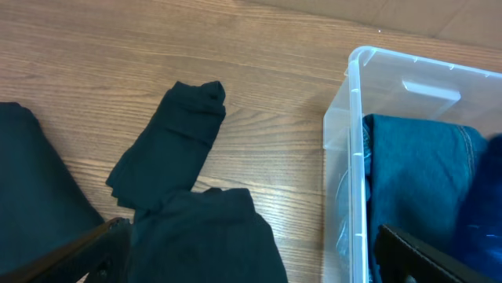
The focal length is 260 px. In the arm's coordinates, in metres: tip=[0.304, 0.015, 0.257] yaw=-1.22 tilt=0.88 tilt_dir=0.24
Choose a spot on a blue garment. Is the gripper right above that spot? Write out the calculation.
Blue garment: pixel (476, 243)
Where the gripper would land: (224, 247)
Error right in the image: about 0.258 m
Error up in the image: about 0.004 m
Image right, in the arm's axes = (cos(yaw), sin(yaw)) = (cos(-1.22), sin(-1.22)) = (0.344, -0.939)
Image up, in the arm's axes = (-sin(yaw), cos(yaw)) = (0.939, 0.344)
Move = error right * image right + error up * image up = 0.258 * (0.344, -0.939) + 0.004 * (0.939, 0.344) = (0.093, -0.241) m
New position = tip + move = (0.304, 0.015) + (0.093, -0.241) = (0.397, -0.226) m
Distance to move = sqrt(0.093^2 + (-0.241)^2) = 0.258 m
Lined up (within 0.02 m)? 0.258 >= 0.02, so no
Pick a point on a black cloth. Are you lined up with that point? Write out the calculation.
Black cloth: pixel (49, 215)
Where the gripper would land: (224, 247)
Error right in the image: about -0.197 m
Error up in the image: about 0.030 m
Image right, in the arm's axes = (cos(yaw), sin(yaw)) = (cos(-1.22), sin(-1.22)) = (0.344, -0.939)
Image up, in the arm's axes = (-sin(yaw), cos(yaw)) = (0.939, 0.344)
Move = error right * image right + error up * image up = -0.197 * (0.344, -0.939) + 0.030 * (0.939, 0.344) = (-0.040, 0.195) m
New position = tip + move = (0.304, 0.015) + (-0.040, 0.195) = (0.264, 0.210) m
Distance to move = sqrt((-0.040)^2 + 0.195^2) = 0.199 m
Lined up (within 0.02 m)? 0.199 >= 0.02, so no
